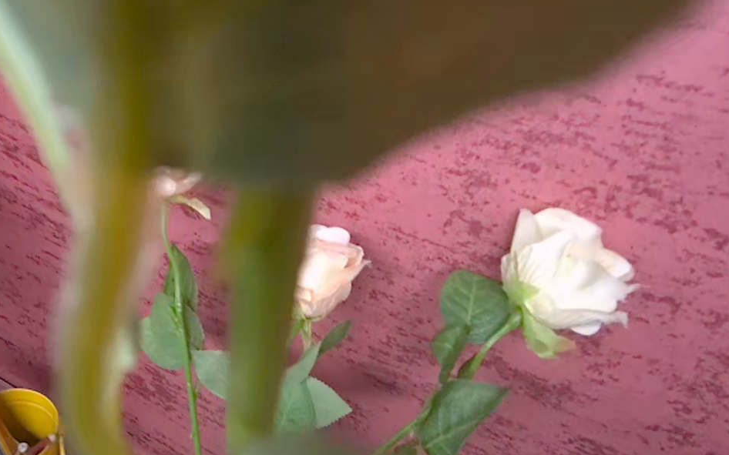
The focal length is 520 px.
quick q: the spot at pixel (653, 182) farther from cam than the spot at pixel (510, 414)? No.
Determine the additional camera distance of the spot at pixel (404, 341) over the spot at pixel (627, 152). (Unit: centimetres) Approx. 9.3 centimeters.
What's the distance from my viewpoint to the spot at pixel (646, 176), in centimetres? Approx. 35.1 centimeters.
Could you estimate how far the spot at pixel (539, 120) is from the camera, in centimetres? Approx. 34.8 centimeters.
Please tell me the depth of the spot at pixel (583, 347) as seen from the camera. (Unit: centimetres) Approx. 40.8 centimeters.
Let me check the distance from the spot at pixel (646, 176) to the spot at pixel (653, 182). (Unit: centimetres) Approx. 0.5 centimeters.
